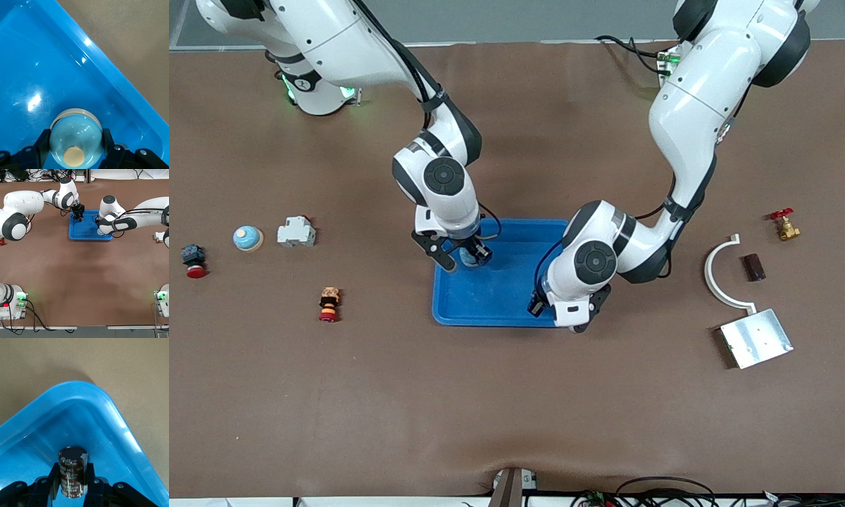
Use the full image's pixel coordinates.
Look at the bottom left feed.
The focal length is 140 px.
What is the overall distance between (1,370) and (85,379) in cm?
7.9

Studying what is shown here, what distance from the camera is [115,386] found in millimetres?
134

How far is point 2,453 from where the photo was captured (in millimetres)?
151

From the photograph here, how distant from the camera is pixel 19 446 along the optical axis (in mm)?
150

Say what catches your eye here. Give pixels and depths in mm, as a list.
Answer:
- electrolytic capacitor (72, 470): 127 mm

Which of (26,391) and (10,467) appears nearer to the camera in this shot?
(26,391)

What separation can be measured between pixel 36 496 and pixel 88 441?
78mm

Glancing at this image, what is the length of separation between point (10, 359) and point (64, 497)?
17.4 cm

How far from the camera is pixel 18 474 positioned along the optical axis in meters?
0.164

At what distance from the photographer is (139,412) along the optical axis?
14.5 centimetres

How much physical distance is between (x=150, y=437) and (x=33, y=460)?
138mm

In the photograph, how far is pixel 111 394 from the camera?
13.7cm

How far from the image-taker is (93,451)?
0.515 ft

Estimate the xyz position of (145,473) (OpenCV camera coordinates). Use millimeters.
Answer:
(61, 51, 138)

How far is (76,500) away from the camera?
0.183 meters

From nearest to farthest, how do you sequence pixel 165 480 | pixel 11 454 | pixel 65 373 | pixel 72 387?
1. pixel 72 387
2. pixel 65 373
3. pixel 11 454
4. pixel 165 480

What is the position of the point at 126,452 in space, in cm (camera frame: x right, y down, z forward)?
(4.1, 3.0, 13.3)

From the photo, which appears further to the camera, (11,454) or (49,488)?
(11,454)
